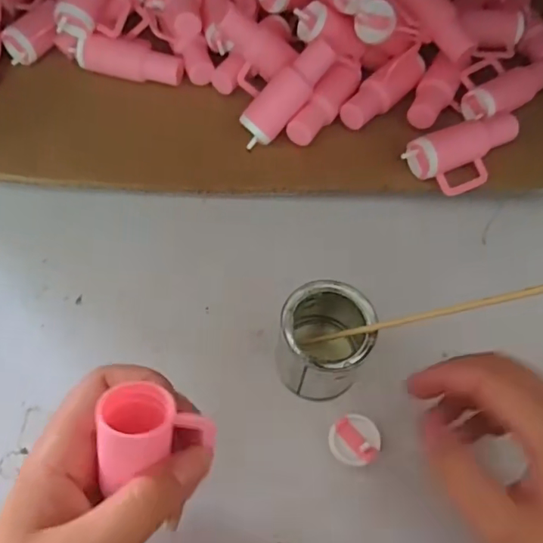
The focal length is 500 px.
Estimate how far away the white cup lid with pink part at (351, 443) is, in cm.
28.7
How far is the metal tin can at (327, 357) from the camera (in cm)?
29.3
